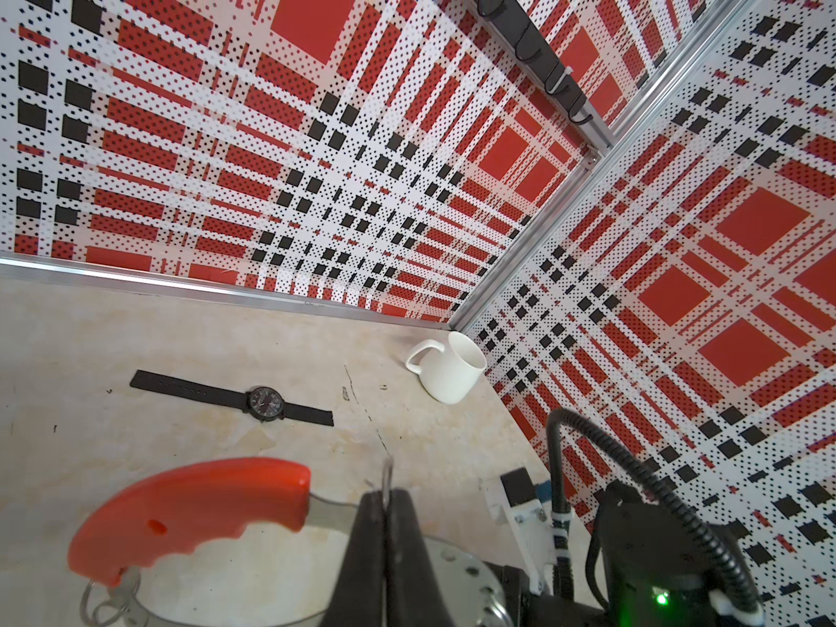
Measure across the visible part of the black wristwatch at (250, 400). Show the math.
Real size ≈ 22.0 cm
Opposite edges: (137, 370), (333, 422)
Apparent size = √((333 - 137)² + (422 - 370)²) = 203 px
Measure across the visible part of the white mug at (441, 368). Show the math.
Real size ≈ 11.4 cm
Opposite edges: (424, 386), (470, 340)
Apparent size = √((470 - 424)² + (386 - 340)²) = 65 px
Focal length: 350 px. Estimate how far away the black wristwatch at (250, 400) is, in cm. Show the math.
Distance from the camera = focal length · real size / apparent size = 350 · 22.0 / 203 = 37.9 cm
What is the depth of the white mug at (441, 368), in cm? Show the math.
Distance from the camera = focal length · real size / apparent size = 350 · 11.4 / 65 = 61.4 cm
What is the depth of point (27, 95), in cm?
32.3
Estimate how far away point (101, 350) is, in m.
0.356
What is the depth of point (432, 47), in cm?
42.9
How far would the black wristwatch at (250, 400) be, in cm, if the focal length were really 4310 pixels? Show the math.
Distance from the camera = focal length · real size / apparent size = 4310 · 22.0 / 203 = 467.1 cm
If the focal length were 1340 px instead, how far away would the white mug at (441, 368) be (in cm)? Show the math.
Distance from the camera = focal length · real size / apparent size = 1340 · 11.4 / 65 = 235.0 cm
